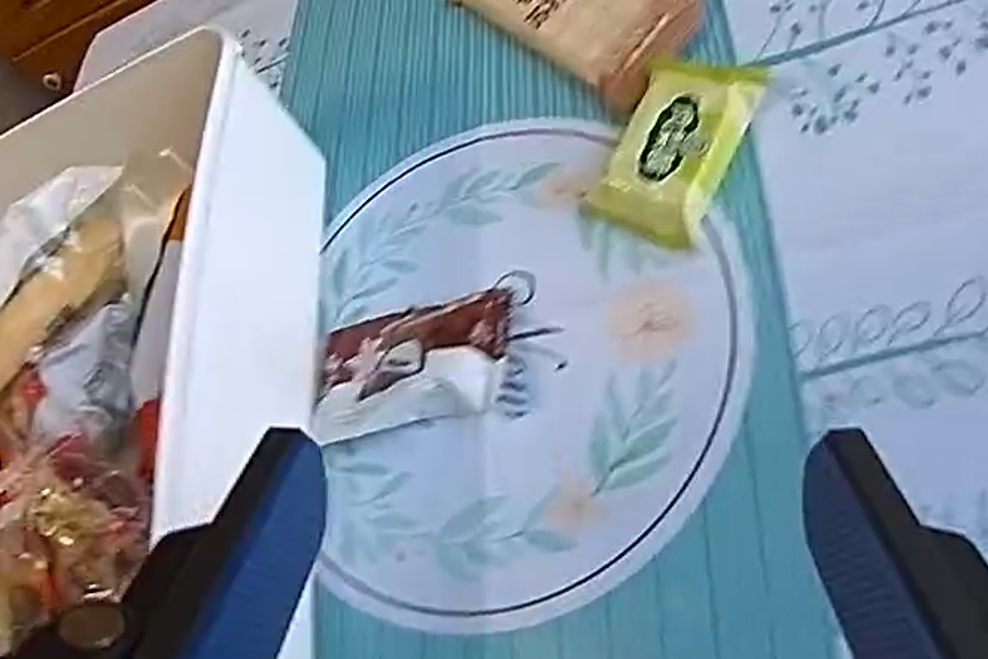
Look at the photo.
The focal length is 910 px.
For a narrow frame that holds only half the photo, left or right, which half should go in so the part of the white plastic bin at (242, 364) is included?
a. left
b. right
a
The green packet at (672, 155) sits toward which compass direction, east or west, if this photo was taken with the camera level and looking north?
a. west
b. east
b
